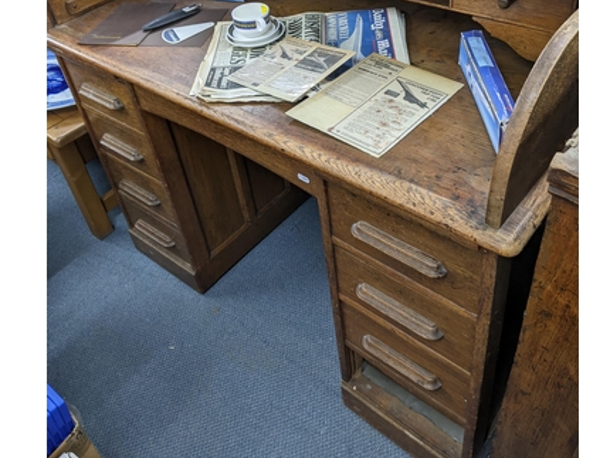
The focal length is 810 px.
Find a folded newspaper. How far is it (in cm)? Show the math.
Position in the image: (309, 30)
Edges: (196, 75), (403, 21)
Size in the image = √((403 - 196)² + (75 - 21)²) = 214 px
True size ≈ 48.8 cm
Depth = focal length · true size / size in the image = 810 · 48.8 / 214 = 184.7 cm
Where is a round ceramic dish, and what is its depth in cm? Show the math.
Position in the image: (256, 40)
Edges: (227, 40), (283, 31)
Size in the image = √((283 - 227)² + (40 - 31)²) = 57 px
True size ≈ 12.8 cm
Depth = focal length · true size / size in the image = 810 · 12.8 / 57 = 181.9 cm
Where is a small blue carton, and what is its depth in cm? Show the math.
Position in the image: (485, 84)
Edges: (468, 31), (497, 152)
Size in the image = √((497 - 468)² + (152 - 31)²) = 124 px
True size ≈ 24.0 cm
Depth = focal length · true size / size in the image = 810 · 24.0 / 124 = 156.8 cm
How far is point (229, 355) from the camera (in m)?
2.25
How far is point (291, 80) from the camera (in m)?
1.68
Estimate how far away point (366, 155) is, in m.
1.51
